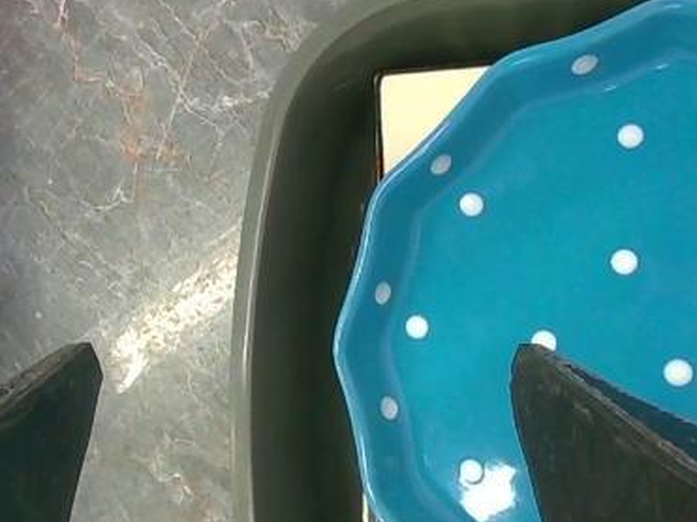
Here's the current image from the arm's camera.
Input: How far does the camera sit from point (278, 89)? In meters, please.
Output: The depth is 0.245 meters.
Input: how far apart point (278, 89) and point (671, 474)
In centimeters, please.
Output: About 18.9 centimeters apart.
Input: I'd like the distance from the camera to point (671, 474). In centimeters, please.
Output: Close to 8.6 centimeters.
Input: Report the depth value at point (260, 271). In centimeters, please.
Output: Roughly 24.1 centimeters from the viewpoint.
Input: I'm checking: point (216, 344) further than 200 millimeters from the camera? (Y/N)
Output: Y.
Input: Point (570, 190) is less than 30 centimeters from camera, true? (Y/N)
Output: Y.
